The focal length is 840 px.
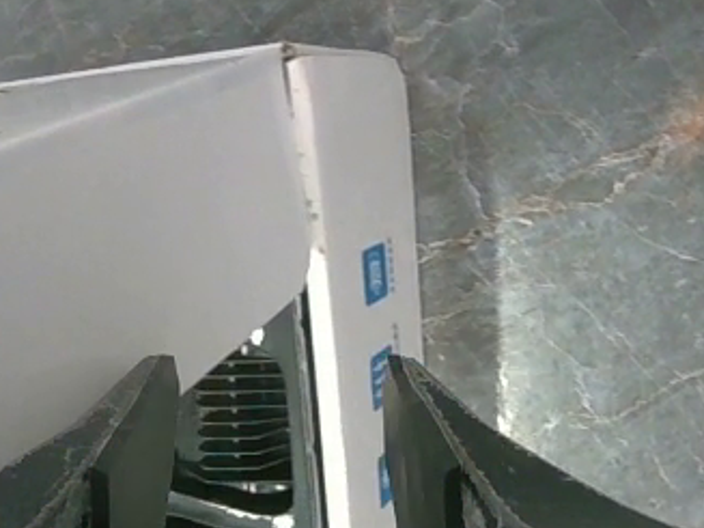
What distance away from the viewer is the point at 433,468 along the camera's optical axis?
10.1 centimetres

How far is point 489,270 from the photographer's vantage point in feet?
0.832

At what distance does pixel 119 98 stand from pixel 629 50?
13.6 cm

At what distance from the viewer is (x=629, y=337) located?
23.9cm

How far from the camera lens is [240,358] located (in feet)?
0.790

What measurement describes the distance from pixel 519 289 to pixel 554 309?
0.011 meters

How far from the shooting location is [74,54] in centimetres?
31.1

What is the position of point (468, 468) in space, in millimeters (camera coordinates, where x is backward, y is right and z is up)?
(-95, 13, -23)

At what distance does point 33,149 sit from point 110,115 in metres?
0.020

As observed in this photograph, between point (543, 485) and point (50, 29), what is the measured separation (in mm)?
286

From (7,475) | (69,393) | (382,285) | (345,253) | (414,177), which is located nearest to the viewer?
(7,475)

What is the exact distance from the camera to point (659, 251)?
0.231 m

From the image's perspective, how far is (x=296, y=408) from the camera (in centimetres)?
23.2

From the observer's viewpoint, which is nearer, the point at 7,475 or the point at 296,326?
the point at 7,475

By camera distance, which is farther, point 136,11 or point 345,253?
point 136,11

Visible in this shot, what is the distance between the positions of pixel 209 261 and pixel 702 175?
13.2cm

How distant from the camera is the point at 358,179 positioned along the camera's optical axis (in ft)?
0.734

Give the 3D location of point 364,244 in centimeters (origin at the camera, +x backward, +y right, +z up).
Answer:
(-22.8, 0.3, 0.5)

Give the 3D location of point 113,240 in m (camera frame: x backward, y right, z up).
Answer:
(-0.145, -0.042, 0.004)

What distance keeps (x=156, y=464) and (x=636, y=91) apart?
0.164m

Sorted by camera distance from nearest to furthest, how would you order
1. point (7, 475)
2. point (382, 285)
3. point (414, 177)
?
point (7, 475) → point (382, 285) → point (414, 177)

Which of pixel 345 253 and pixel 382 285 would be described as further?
pixel 382 285

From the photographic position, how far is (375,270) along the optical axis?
234 mm
